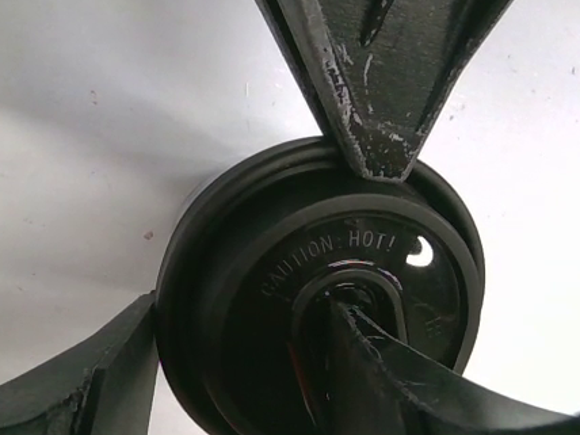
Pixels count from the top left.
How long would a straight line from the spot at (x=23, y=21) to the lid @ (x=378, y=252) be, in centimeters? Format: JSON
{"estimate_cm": 16.7}

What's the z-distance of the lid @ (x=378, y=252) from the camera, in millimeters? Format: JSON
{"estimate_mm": 124}

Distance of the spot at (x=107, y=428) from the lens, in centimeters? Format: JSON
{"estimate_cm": 9.0}

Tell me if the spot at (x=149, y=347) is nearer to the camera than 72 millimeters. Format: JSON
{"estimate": false}

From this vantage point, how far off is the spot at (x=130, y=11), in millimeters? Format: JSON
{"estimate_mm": 209}

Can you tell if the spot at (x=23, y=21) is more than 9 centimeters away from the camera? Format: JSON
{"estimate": true}

